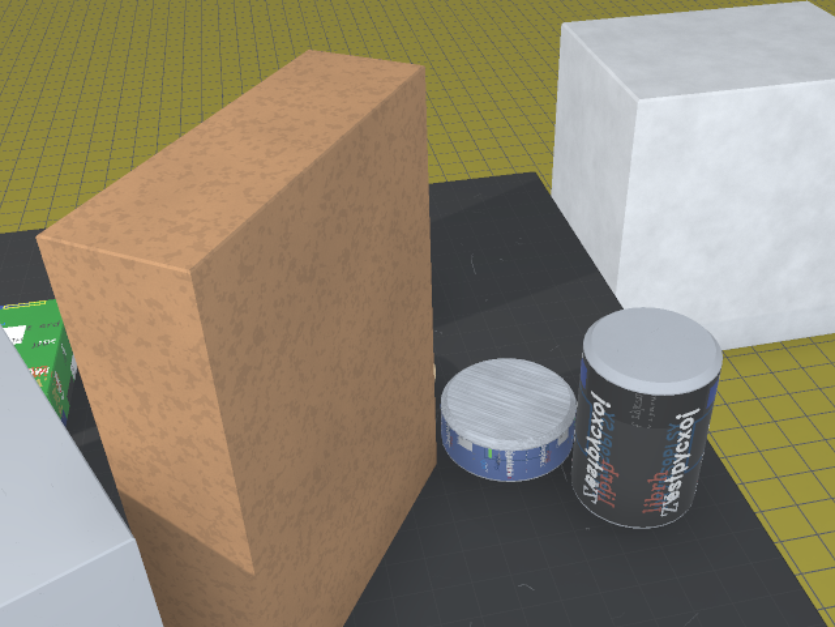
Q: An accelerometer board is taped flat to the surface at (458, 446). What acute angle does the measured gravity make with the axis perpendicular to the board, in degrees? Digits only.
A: 90
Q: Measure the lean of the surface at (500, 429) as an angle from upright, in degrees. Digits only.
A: 90
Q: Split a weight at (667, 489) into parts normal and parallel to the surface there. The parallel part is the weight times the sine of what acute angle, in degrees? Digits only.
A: 90
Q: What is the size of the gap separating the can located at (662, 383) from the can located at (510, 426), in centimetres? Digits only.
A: 0.5
